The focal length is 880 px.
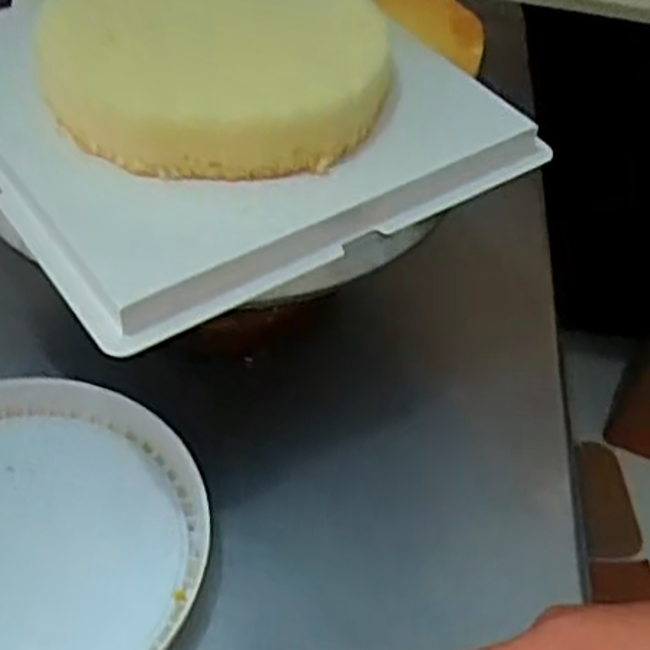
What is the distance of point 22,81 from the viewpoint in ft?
1.597

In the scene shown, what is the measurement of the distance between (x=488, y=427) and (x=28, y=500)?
0.292 metres

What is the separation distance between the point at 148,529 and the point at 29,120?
230mm

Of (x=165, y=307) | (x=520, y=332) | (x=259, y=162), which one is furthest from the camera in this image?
(x=520, y=332)

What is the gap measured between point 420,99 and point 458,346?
0.174 meters

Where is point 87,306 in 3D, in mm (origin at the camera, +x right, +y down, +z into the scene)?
(-109, -9, 406)

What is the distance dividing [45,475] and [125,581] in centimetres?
7.9

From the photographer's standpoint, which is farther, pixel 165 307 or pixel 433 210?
pixel 433 210

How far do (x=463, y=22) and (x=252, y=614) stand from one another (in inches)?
22.92

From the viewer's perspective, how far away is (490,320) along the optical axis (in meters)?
0.593

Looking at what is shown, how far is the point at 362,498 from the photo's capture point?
517 millimetres

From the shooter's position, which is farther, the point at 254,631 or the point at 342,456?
the point at 342,456

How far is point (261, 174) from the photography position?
1.490 feet

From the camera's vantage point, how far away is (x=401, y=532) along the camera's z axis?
1.674ft

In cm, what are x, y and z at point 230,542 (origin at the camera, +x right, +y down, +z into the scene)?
(-5.2, 12.0, 48.3)

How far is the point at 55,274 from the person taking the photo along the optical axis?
16.50 inches

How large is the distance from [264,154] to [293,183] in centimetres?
2.1

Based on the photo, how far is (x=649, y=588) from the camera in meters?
1.389

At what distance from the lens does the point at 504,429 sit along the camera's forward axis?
0.586m

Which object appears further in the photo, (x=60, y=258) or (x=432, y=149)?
(x=432, y=149)

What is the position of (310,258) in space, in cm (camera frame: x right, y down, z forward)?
(-0.7, -3.3, 44.1)

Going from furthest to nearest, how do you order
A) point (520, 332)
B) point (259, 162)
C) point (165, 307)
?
point (520, 332) → point (259, 162) → point (165, 307)

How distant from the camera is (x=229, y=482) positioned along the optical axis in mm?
502
